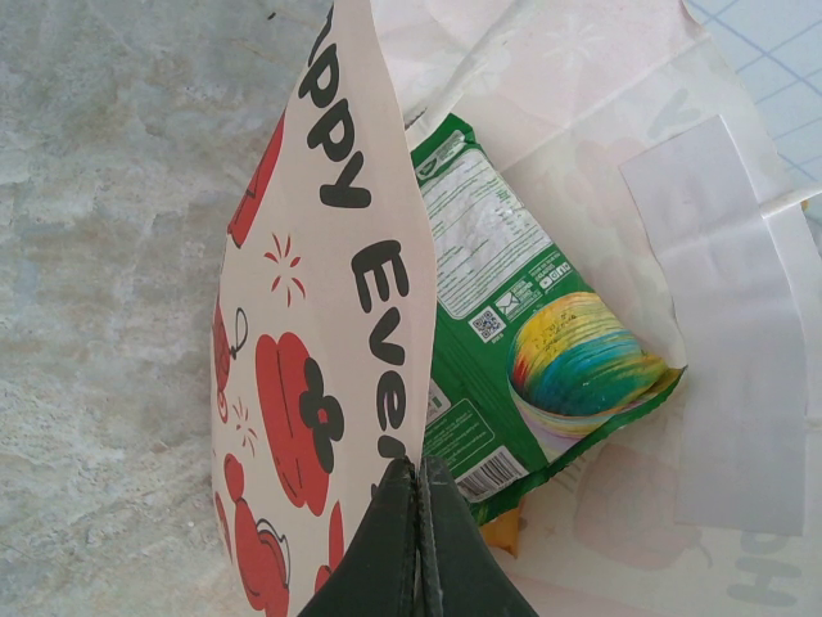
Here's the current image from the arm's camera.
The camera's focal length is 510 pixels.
**Taking max over x of the image's centre point and the green packet at <537, 372>, which would be picked, the object or the centre?**
the object

**Moving the paper bag at <569, 89> the greatest distance sideways to touch a side border, which border, right or left, would it touch?**
left

